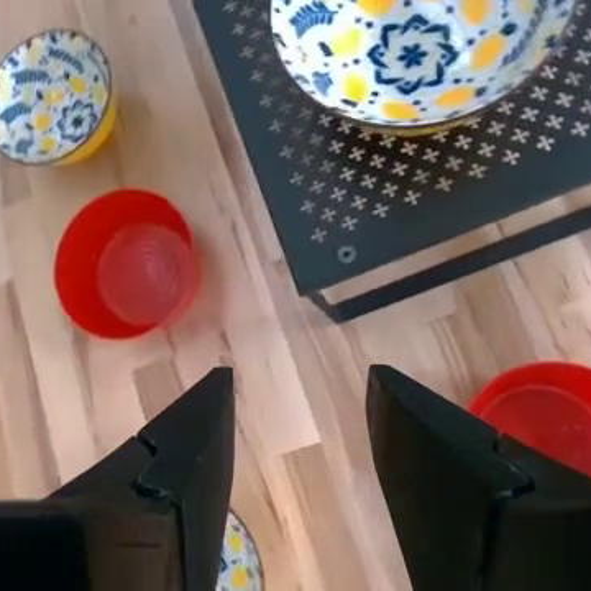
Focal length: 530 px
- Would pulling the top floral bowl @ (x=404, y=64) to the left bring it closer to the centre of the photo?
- Yes.
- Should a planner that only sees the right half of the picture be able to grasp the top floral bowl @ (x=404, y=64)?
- Yes.
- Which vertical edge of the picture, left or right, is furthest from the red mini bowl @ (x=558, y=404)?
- Left.
